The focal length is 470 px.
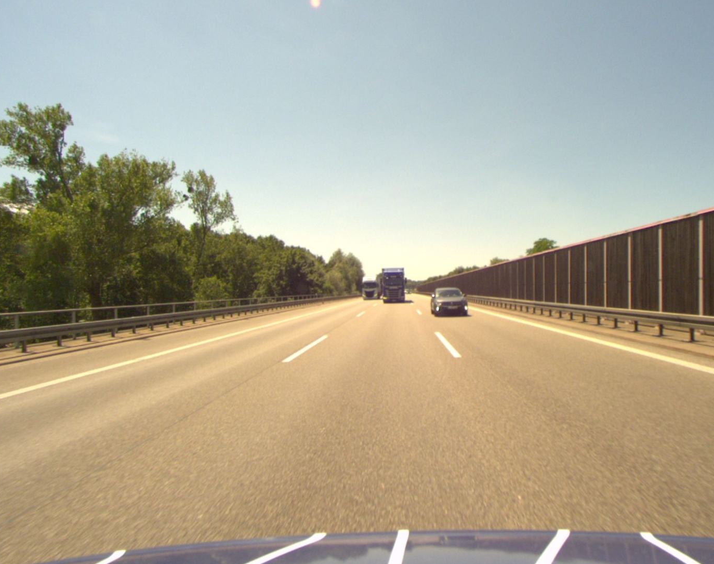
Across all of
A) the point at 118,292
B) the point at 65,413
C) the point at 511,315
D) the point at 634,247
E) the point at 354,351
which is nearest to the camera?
the point at 65,413

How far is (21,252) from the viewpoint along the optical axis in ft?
220

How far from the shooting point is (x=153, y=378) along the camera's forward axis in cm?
998

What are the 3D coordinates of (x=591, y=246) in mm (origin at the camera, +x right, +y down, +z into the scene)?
(10012, -1490, 19101)

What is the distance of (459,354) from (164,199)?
6792 cm

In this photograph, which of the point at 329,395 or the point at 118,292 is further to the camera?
the point at 118,292

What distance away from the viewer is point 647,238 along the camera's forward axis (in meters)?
14.6

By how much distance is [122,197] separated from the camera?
65.3m

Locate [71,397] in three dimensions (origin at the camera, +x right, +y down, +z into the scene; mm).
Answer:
(-4730, 1962, 8484)

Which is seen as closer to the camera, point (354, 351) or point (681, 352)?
point (681, 352)

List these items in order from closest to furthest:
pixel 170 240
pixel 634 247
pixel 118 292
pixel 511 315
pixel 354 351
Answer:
pixel 354 351 < pixel 634 247 < pixel 511 315 < pixel 118 292 < pixel 170 240

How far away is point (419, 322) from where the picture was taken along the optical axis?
73.6 feet

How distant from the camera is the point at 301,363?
435 inches

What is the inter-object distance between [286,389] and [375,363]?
9.22ft

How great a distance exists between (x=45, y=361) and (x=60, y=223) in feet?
179

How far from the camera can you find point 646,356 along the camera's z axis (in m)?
10.0

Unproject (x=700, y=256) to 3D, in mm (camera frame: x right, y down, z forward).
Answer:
(9312, -688, 11882)

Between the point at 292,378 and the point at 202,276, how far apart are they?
250 ft

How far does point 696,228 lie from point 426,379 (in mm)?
9311

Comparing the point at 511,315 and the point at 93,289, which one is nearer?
the point at 511,315

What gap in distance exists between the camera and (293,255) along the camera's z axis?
8099cm

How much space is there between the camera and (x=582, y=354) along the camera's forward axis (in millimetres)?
10626

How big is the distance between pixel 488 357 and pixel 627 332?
246 inches
